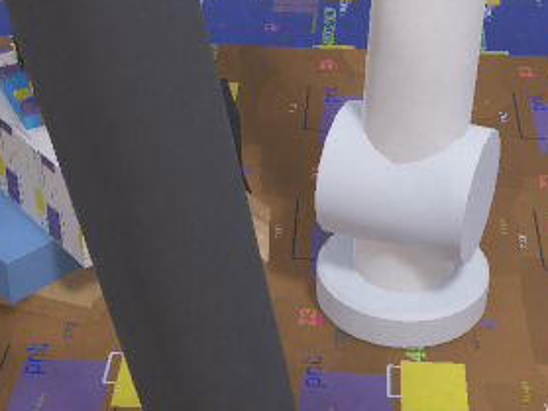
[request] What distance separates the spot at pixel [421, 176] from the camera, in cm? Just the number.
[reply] 96.2
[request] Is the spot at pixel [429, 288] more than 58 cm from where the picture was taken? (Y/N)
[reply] Y
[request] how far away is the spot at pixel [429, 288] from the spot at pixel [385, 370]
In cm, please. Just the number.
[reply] 7.7
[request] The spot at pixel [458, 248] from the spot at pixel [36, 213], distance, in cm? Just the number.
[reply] 34.4
